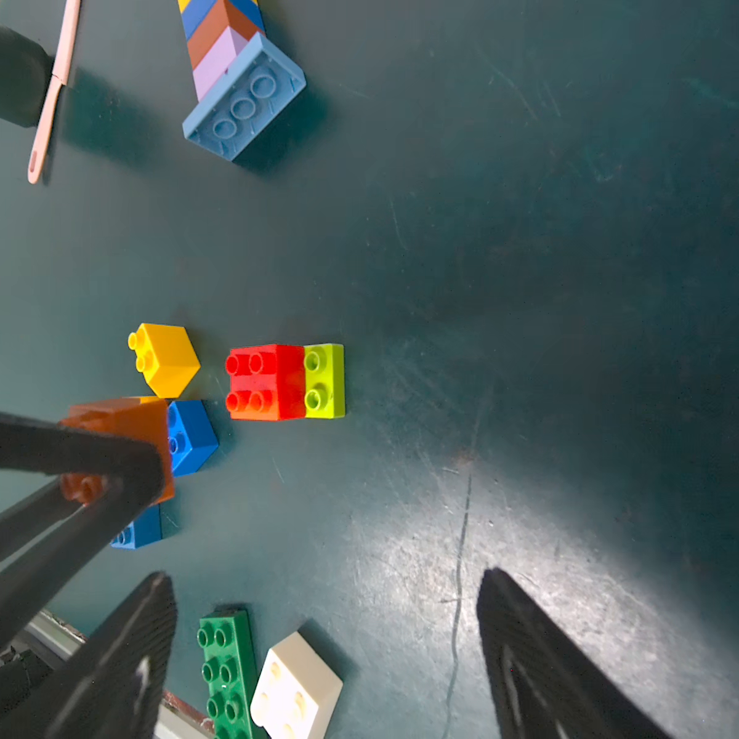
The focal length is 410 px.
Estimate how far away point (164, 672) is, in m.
0.092
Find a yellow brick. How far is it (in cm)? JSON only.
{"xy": [165, 360], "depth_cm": 25.0}
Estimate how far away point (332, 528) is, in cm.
19.5
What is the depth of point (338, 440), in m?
0.195
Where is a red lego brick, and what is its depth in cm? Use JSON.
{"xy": [267, 375], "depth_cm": 19.4}
